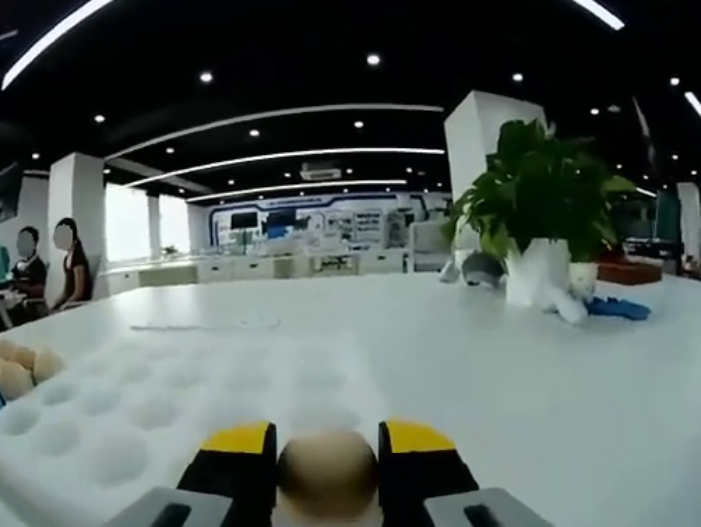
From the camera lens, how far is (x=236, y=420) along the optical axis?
151mm

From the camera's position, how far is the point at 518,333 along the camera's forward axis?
36.4 centimetres

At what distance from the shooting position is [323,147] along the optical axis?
17.788ft

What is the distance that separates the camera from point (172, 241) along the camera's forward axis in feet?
17.198

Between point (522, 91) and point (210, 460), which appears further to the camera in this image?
point (522, 91)

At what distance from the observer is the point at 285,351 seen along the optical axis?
27.5cm

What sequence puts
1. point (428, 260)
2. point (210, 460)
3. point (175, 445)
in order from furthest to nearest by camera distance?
point (428, 260)
point (175, 445)
point (210, 460)

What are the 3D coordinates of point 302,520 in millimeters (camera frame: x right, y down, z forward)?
(-15, 91, 74)

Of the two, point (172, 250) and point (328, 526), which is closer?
point (328, 526)

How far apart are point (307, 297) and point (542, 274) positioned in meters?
0.517

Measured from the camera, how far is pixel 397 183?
5.960 m

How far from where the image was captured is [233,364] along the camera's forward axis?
0.791ft

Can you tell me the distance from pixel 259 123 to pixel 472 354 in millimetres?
4769

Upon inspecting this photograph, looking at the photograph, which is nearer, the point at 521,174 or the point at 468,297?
the point at 521,174

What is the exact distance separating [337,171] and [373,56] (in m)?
3.392

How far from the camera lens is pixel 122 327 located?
442mm

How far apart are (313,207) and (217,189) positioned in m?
2.160

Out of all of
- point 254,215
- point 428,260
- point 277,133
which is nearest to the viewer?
point 428,260

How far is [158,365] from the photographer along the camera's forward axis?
0.221 meters

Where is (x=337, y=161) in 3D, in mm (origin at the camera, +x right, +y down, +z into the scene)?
(-245, -2081, 5767)

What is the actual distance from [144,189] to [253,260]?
14.474ft

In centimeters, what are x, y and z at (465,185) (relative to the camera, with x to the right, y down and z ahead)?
(150.4, -103.0, 355.5)

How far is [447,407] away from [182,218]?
6445 millimetres
